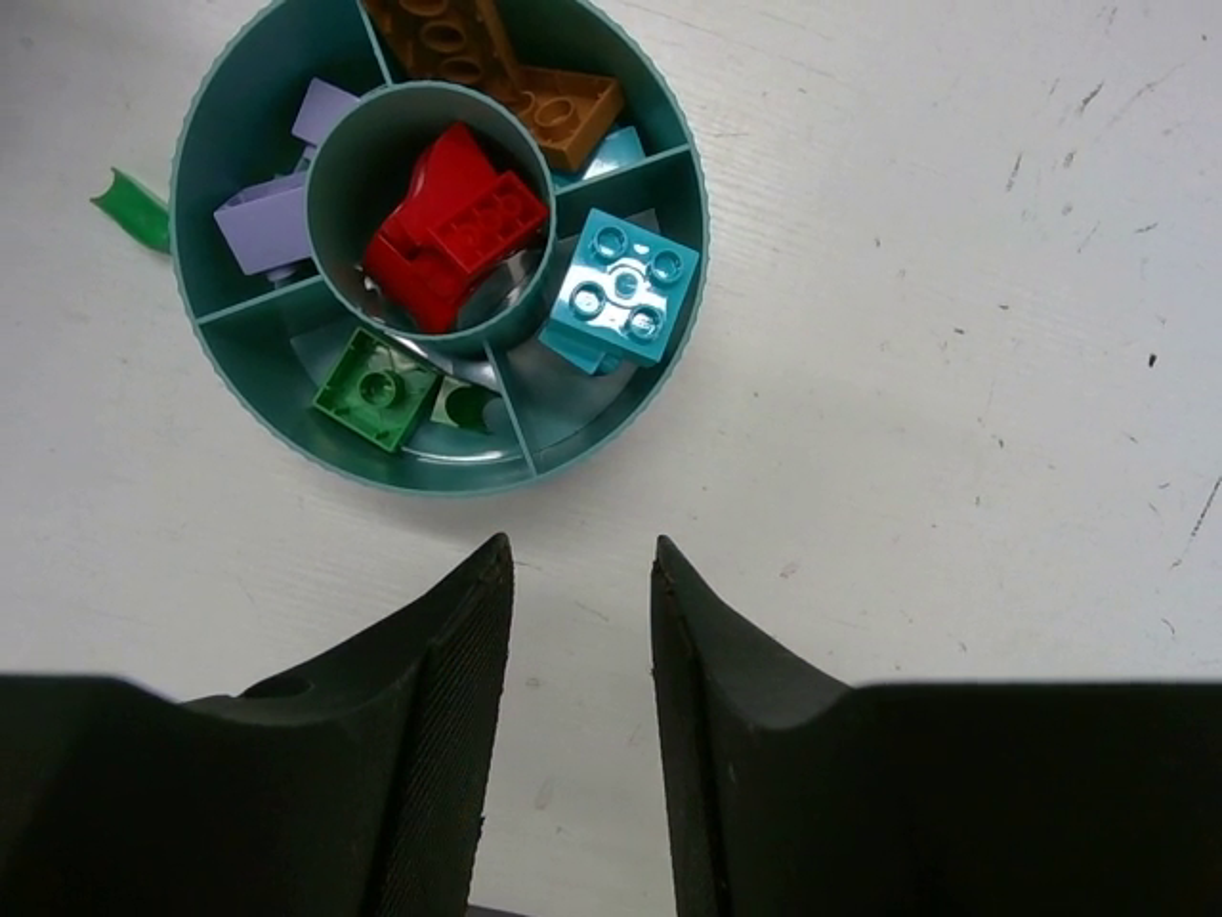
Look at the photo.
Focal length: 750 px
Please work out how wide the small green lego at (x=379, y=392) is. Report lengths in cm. I'd say 3.4 centimetres.
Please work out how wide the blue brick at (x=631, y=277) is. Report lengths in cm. I'd say 3.1 centimetres.
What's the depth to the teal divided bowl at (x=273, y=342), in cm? The camera is 25.4 centimetres from the teal divided bowl at (x=273, y=342).
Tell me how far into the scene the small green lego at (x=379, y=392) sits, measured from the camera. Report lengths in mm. I'd estimate 259 millimetres.
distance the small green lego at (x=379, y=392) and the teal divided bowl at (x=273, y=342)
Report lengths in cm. 3.9 centimetres
